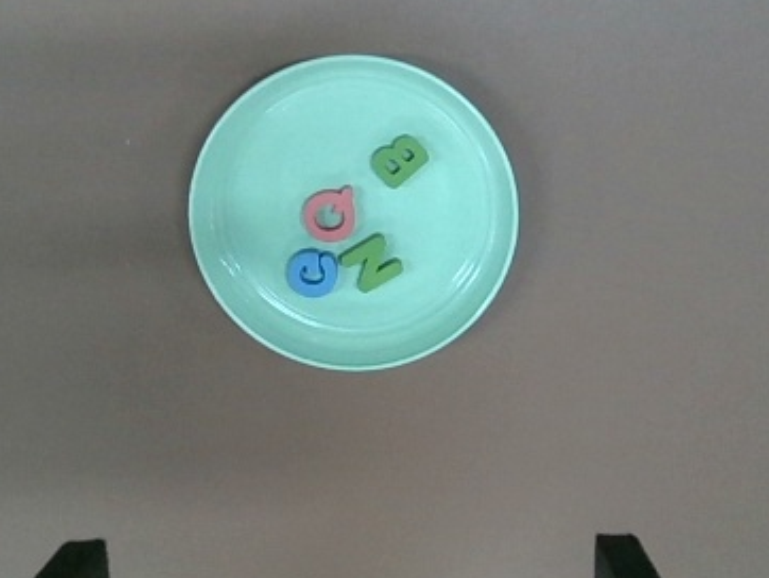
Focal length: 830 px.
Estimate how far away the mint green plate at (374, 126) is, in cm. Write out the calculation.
True size: about 19.6 cm
Edge pixels: (240, 99), (466, 326)
Size in pixels = sqrt((466 - 240)^2 + (326 - 99)^2) = 320 px
Depth = focal length * true size / size in pixels = 830 * 19.6 / 320 = 50.8 cm
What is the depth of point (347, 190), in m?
0.507
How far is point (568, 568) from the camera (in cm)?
60.8
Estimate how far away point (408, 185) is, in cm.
51.0
